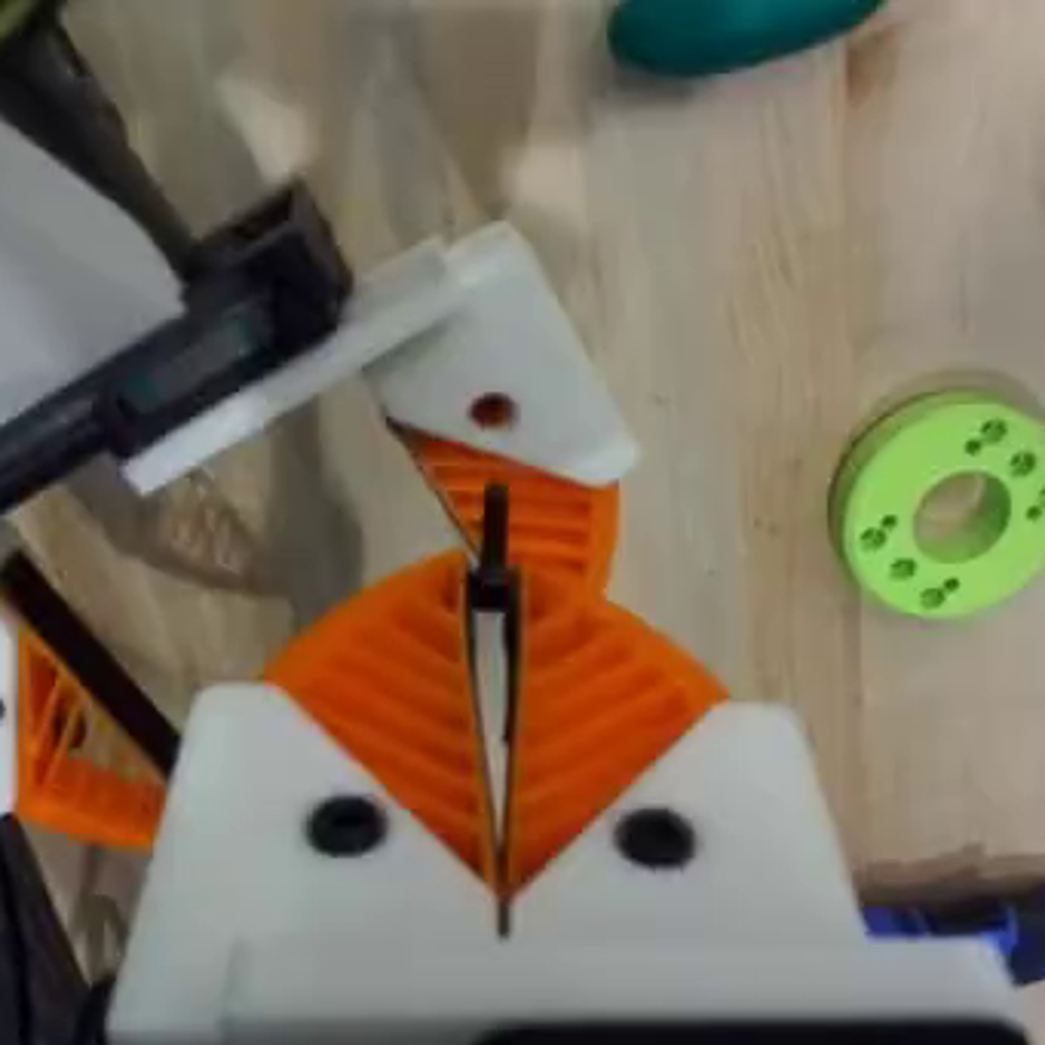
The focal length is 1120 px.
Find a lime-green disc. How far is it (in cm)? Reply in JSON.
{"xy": [954, 504], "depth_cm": 43.8}
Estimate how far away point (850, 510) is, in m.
0.418
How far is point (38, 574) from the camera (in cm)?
25.5
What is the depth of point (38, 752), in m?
0.254
